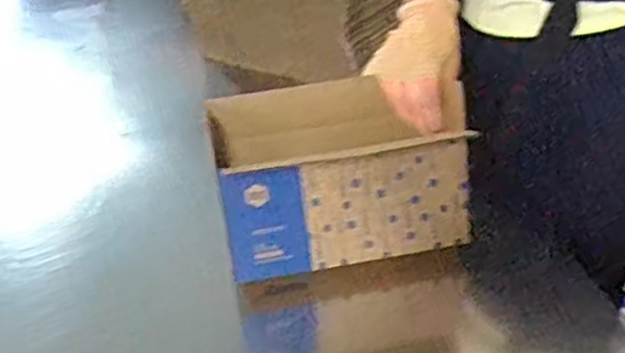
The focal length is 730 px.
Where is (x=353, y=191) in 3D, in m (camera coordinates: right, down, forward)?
(0.040, 0.015, 0.711)

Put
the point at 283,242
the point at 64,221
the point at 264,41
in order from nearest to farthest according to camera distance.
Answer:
1. the point at 283,242
2. the point at 264,41
3. the point at 64,221

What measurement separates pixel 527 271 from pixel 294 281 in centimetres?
28.9

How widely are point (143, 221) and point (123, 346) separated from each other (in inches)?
9.88

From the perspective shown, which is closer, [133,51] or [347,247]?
[347,247]

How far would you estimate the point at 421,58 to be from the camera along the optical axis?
74.9cm

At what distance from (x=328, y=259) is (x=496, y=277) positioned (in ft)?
0.831

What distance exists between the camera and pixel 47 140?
208.3cm

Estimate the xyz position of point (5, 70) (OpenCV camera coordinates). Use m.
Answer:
(-0.832, -0.286, 1.978)

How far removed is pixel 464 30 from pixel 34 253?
0.942 meters

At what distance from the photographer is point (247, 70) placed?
1.168m

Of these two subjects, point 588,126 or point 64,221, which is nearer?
point 588,126

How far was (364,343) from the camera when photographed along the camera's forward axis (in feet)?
2.701

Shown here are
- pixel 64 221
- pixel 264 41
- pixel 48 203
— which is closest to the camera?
pixel 264 41

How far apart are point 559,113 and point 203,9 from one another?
638 millimetres

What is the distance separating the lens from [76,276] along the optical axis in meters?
1.412

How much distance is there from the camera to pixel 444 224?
74.3 centimetres

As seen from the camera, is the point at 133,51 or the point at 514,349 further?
the point at 133,51

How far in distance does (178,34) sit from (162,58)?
3.91 inches

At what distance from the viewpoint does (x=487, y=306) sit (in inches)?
36.16

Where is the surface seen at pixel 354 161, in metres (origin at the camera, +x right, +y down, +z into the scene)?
(0.040, -0.014, 0.699)

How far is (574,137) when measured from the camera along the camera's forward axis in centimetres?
75.2

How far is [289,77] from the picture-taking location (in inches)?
45.16
